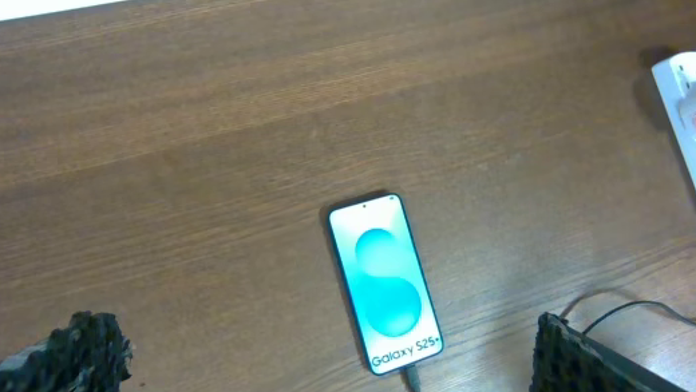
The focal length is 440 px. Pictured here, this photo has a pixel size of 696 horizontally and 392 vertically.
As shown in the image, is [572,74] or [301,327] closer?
[301,327]

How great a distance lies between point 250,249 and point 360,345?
0.447 feet

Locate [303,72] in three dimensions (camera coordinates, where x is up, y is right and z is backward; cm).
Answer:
(12.4, -4.5, -43.3)

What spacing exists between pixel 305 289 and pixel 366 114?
0.184 metres

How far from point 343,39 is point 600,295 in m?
0.389

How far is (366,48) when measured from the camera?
1.488 ft

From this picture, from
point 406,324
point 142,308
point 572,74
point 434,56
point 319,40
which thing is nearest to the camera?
point 142,308

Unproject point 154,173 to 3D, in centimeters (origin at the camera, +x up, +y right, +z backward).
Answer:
(2.1, -17.5, -38.7)

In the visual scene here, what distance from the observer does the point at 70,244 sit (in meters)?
0.363

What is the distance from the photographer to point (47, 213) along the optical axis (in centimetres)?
36.2

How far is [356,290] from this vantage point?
407 mm

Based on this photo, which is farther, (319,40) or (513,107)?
(513,107)

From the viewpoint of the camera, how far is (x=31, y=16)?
37.9 centimetres

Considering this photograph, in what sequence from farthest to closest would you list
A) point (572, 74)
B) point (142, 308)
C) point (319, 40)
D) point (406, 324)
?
point (572, 74)
point (319, 40)
point (406, 324)
point (142, 308)

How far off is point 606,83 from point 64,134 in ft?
1.917

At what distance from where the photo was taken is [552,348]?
93mm

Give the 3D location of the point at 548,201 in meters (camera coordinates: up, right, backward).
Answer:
(-0.006, 0.218, -0.478)

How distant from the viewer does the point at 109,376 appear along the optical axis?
0.088 metres

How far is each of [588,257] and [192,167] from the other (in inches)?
16.72

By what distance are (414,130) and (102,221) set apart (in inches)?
12.10

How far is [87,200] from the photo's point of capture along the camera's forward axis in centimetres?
37.1

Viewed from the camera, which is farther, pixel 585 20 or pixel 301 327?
pixel 585 20

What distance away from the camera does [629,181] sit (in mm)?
508
